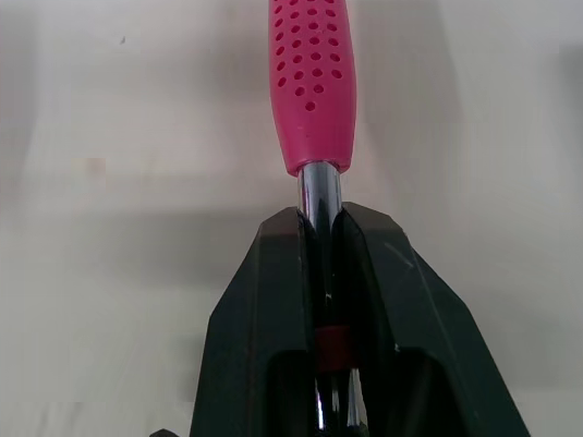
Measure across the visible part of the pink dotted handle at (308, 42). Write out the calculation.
True span ≈ 2.1 cm
Opposite edges: (269, 45), (349, 40)
Apparent span = √((349 − 269)² + (45 − 40)²) = 80 px
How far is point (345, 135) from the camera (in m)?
0.098
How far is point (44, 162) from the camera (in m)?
0.120
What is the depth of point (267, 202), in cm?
11.4
